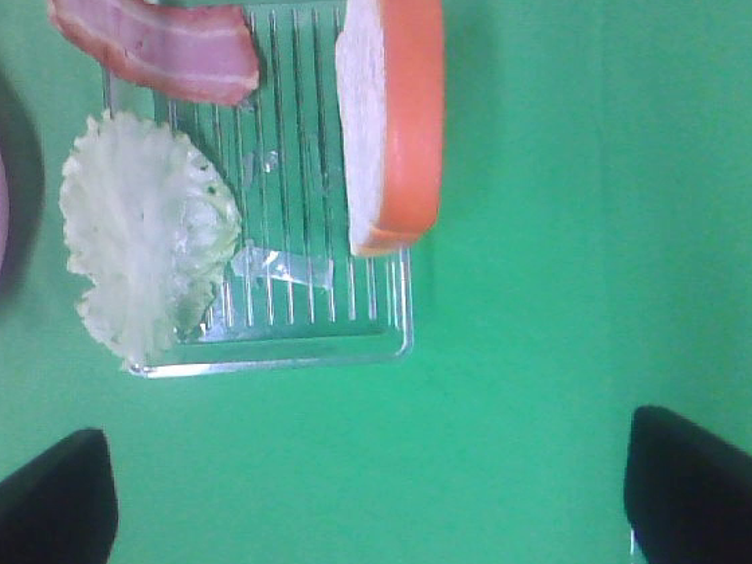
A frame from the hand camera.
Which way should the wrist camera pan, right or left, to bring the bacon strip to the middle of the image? Left
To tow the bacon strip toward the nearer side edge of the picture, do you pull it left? Yes
